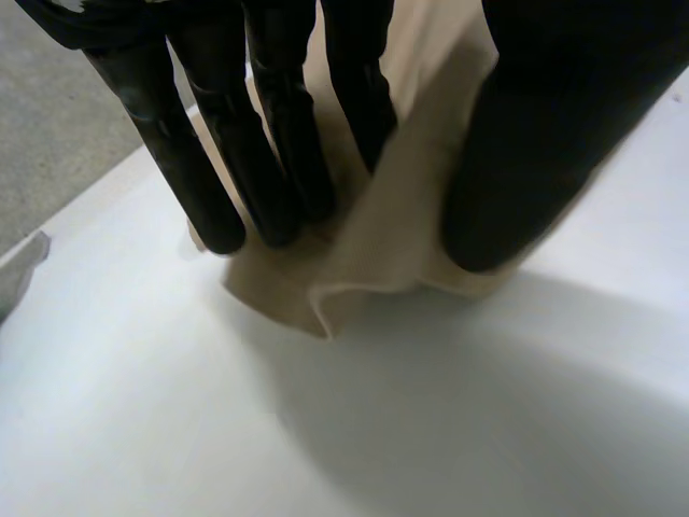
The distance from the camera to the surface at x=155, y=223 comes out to 32cm.
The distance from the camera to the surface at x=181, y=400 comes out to 18cm.
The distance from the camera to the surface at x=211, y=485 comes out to 15cm.
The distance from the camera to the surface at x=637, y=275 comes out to 14cm.
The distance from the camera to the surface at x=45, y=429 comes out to 20cm.
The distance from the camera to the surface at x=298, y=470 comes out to 14cm.
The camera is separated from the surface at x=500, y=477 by 12cm.
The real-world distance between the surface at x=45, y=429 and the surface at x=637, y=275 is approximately 26cm.
